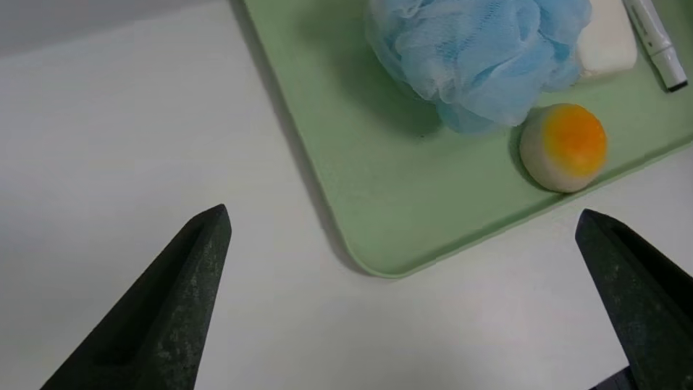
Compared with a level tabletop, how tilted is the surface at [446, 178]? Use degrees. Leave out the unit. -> 0
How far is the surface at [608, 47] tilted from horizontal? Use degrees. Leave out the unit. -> 1
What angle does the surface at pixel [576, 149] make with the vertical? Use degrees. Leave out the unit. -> 83
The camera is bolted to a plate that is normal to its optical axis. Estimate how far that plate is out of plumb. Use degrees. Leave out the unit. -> 74
